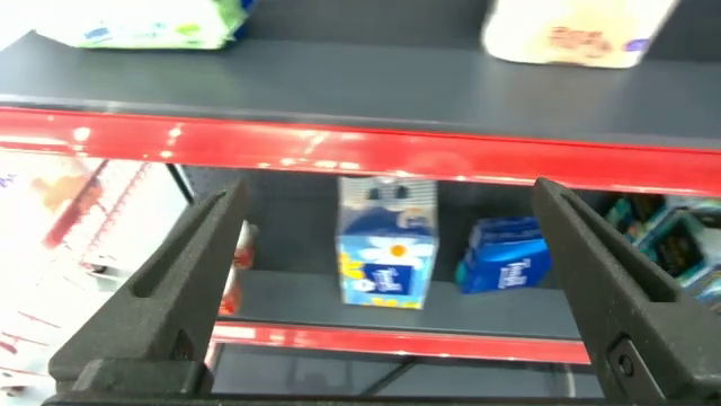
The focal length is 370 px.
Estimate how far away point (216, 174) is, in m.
0.804
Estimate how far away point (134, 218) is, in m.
1.347
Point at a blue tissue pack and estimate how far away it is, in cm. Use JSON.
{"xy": [507, 259], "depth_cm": 59.7}
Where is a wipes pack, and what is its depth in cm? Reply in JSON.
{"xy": [386, 237], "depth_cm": 50.5}
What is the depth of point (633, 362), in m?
0.076
